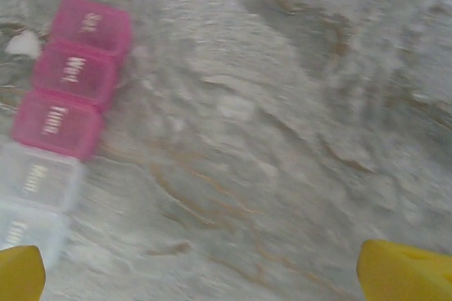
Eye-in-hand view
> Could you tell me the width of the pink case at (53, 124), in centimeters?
Close to 2.7 cm.
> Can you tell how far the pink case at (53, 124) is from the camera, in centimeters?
Around 16.4 cm.
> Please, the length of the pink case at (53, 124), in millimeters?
Around 42 mm, longest side.
